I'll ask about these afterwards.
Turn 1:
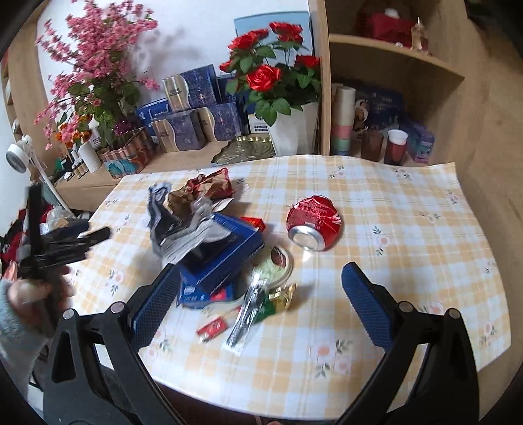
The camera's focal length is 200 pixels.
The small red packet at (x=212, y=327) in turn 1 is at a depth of 257mm.
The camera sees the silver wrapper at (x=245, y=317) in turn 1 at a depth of 258mm.
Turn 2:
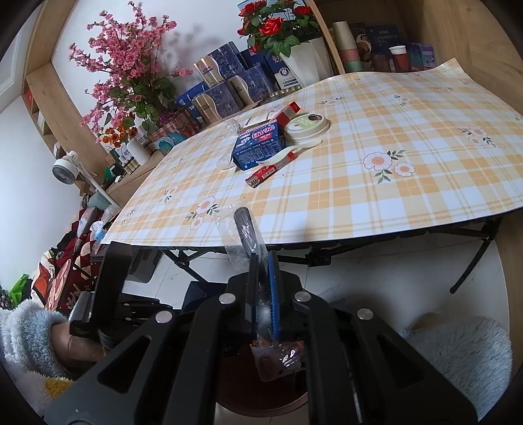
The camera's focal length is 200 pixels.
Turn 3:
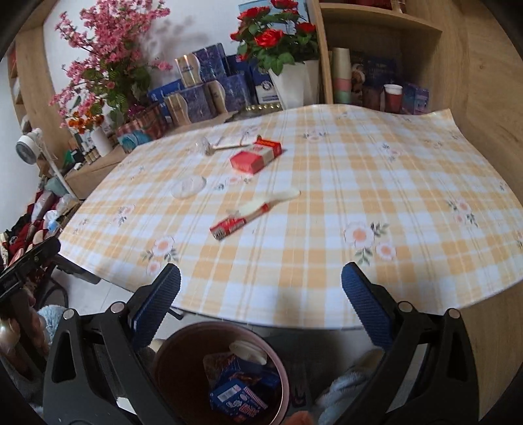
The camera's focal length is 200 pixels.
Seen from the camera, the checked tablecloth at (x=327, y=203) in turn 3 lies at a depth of 266mm.
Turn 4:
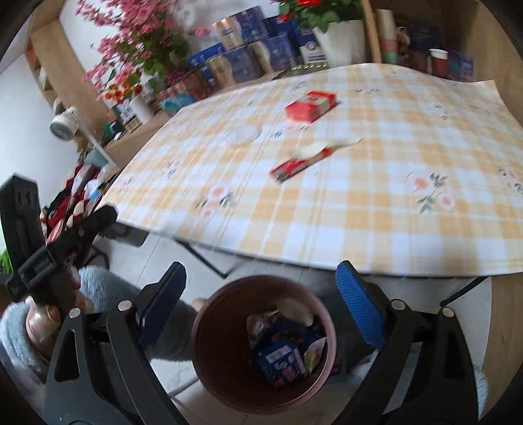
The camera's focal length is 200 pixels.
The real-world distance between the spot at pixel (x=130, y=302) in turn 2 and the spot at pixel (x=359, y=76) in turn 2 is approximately 770mm.
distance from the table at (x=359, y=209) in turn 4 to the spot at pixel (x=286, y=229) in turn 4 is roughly 78mm
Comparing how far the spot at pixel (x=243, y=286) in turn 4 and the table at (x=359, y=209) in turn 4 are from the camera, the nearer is the table at (x=359, y=209) in turn 4.
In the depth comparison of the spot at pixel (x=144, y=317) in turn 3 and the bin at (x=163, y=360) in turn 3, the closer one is the spot at pixel (x=144, y=317) in turn 3.
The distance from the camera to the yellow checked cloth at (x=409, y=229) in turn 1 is 340mm.
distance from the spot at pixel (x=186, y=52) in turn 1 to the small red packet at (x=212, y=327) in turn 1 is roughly 990mm
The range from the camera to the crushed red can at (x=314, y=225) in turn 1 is 322mm.
